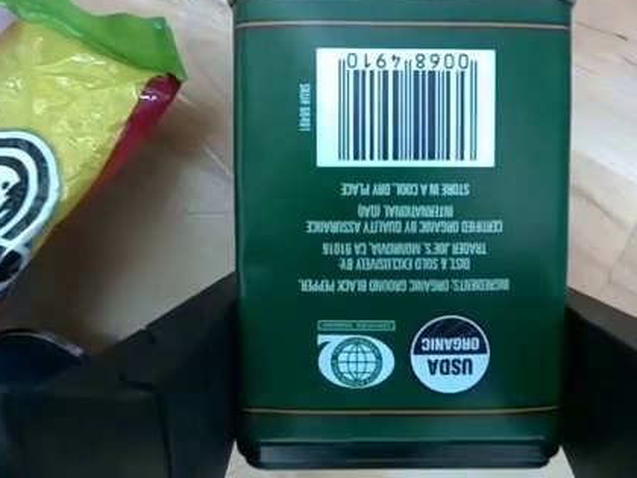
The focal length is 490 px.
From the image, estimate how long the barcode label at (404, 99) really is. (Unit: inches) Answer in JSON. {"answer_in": 1.1}
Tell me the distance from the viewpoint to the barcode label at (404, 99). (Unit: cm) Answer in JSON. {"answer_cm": 7.8}
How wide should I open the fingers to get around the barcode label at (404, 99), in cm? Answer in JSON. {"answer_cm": 1.8}
